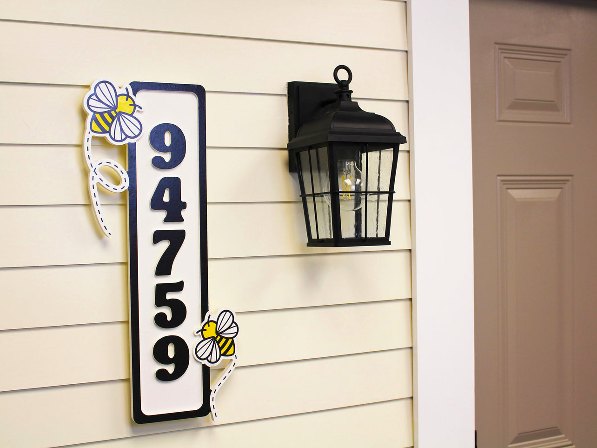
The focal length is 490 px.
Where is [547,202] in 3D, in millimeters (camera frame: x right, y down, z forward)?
(773, -68, 1509)

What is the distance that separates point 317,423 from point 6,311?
779 millimetres

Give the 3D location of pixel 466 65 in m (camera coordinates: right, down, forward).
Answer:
(0.47, -0.44, 1.36)

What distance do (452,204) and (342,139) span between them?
44 centimetres

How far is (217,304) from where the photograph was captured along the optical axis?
120 cm

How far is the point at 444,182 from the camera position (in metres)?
1.35

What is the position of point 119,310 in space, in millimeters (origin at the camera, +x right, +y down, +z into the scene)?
(-413, 200, 1138)

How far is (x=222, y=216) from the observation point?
1.21 meters

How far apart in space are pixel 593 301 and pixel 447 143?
74 centimetres

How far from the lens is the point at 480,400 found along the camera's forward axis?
1.44 m

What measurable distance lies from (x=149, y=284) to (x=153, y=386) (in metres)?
0.23

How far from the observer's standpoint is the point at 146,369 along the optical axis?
1.13 m

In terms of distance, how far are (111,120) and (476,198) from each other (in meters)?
1.02

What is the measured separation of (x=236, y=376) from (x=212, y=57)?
2.57 feet

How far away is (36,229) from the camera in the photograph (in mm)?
1088

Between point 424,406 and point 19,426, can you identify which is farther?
point 424,406

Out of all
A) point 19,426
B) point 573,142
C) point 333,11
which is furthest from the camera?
point 573,142

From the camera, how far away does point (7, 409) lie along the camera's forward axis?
3.50ft

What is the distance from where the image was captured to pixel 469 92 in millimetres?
1363

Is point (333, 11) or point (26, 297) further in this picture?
point (333, 11)

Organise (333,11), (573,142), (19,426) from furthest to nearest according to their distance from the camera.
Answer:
(573,142) → (333,11) → (19,426)

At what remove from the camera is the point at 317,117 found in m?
1.19
